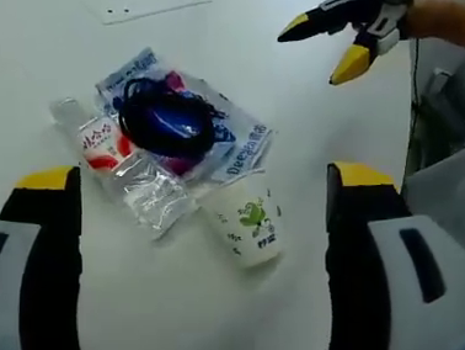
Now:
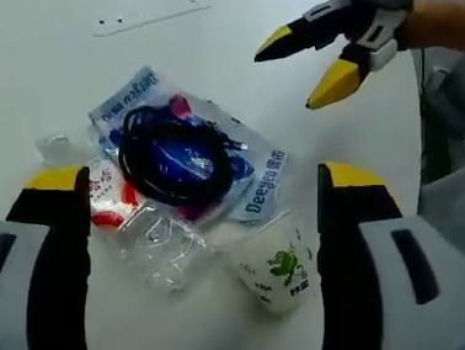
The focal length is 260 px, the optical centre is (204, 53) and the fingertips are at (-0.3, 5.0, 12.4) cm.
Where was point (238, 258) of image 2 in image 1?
[213, 207]
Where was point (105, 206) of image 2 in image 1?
[103, 152]
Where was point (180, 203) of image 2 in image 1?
[168, 159]
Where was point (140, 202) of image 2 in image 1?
[134, 151]
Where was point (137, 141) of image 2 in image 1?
[135, 108]
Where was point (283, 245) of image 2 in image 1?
[252, 198]
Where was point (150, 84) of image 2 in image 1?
[150, 63]
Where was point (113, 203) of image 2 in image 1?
[110, 150]
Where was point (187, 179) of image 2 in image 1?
[176, 139]
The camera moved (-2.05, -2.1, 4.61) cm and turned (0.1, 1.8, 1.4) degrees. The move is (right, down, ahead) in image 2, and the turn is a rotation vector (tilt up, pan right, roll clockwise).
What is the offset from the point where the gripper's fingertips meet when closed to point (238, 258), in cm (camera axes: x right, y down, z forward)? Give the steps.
Match in image 1: (213, 207)
Lens distortion: too large to triangulate
Depth ~ 14.9 cm
Right of the camera ~ 2.5 cm
Down from the camera ~ 15.3 cm
From the fingertips = (right, down, depth) - fingertips = (2.5, 15.3, 14.9) - (-0.3, 5.0, 12.4) = (2.8, 10.3, 2.5) cm
Would closing now pinch that exact spot? no
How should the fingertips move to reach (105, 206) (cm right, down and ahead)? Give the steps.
Match in image 1: (103, 152)
Lens distortion: too large to triangulate
Depth ~ 15.1 cm
Right of the camera ~ -7.0 cm
Down from the camera ~ 10.8 cm
From the fingertips = (right, down, depth) - fingertips = (-7.0, 10.8, 15.1) - (-0.3, 5.0, 12.4) = (-6.7, 5.8, 2.7) cm
Would closing now pinch that exact spot? no
